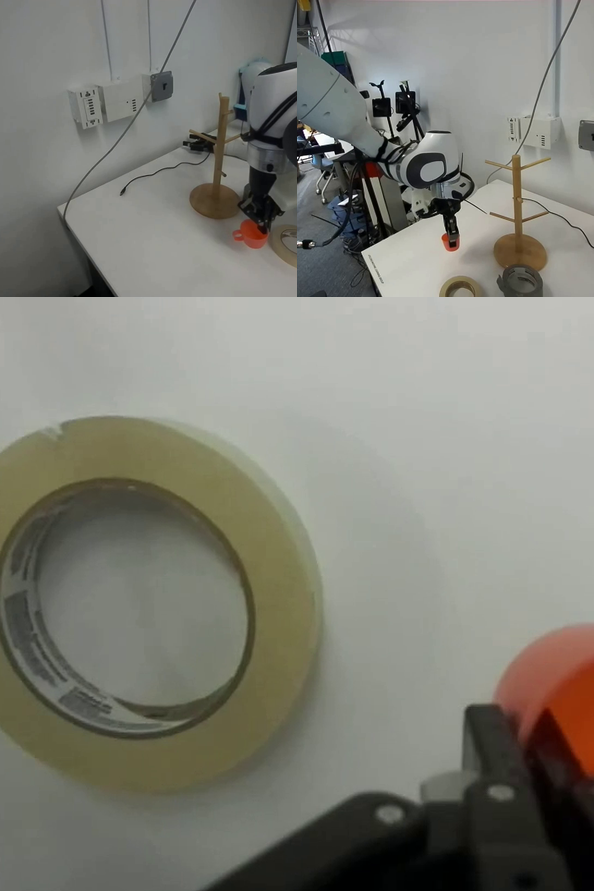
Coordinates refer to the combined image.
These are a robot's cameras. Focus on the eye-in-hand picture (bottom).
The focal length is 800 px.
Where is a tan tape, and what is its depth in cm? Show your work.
Pixel: (282, 622)
Edges: (112, 790), (147, 419)
Size in pixels = sqrt((147 - 112)**2 + (790 - 419)**2) = 373 px
Real size ~ 12.0 cm
Distance from the camera = focal length * real size / size in pixels = 800 * 12.0 / 373 = 25.7 cm
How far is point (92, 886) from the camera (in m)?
0.302
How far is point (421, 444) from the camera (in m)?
0.248
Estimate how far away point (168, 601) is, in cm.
27.0
